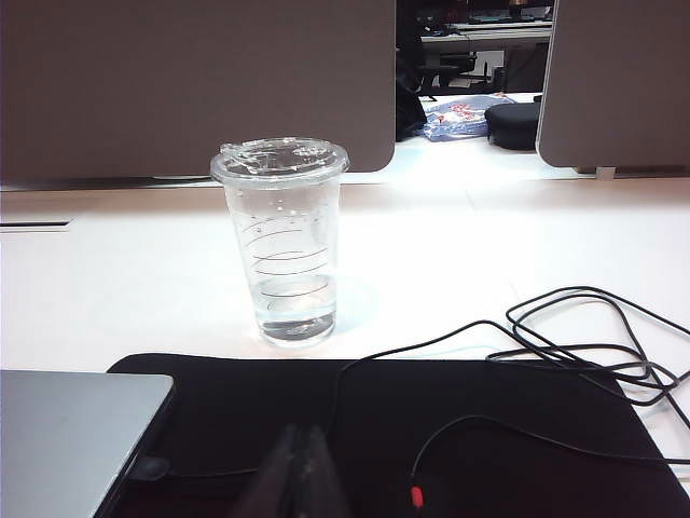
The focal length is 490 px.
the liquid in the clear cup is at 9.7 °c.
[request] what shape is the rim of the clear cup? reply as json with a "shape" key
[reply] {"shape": "round"}
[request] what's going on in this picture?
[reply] a clear plastic cup with a lid stands on a white desk near a black mat, some tangled black cables, part of a silver object and two large gray panels.
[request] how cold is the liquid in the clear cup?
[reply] the liquid in the clear cup is at 9.7 °c.
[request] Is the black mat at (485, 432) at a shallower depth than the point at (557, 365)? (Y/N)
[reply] Y.
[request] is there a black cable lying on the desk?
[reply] yes, there is
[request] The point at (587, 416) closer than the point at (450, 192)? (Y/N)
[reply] Y.
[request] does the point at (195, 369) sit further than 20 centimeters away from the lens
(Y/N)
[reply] Y.
